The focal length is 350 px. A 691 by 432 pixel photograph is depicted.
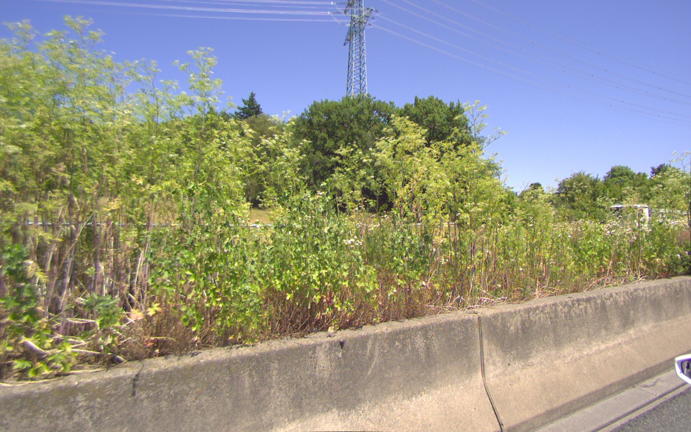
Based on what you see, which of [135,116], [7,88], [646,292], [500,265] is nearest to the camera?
[7,88]

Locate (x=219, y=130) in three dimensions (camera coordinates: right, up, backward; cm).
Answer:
(-90, 60, -249)

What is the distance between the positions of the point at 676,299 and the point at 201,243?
5585 millimetres

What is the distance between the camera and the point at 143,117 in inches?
100

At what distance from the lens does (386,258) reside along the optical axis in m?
3.03

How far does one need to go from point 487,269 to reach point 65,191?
361 centimetres

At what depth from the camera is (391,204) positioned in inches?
117

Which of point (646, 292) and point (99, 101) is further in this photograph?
point (646, 292)

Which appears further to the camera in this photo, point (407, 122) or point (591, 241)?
point (591, 241)

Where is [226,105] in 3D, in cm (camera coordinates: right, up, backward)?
(-79, 71, -230)

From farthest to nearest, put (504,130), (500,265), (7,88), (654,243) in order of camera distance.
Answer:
(654,243) > (500,265) > (504,130) > (7,88)

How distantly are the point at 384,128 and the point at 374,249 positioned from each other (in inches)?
39.9

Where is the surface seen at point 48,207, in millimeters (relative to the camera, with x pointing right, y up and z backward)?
(-1613, 55, -1909)

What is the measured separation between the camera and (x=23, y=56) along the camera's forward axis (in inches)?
76.2

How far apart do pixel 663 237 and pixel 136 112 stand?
19.6 ft

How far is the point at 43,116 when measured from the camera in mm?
1732

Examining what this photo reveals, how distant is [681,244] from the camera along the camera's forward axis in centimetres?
516

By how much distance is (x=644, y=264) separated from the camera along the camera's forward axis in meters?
4.66

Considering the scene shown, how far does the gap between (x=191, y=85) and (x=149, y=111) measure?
0.77 m

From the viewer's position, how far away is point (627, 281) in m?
4.11

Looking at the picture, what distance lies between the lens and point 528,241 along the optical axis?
344 cm

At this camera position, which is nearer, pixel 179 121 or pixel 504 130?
pixel 179 121

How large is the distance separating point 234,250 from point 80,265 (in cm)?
103
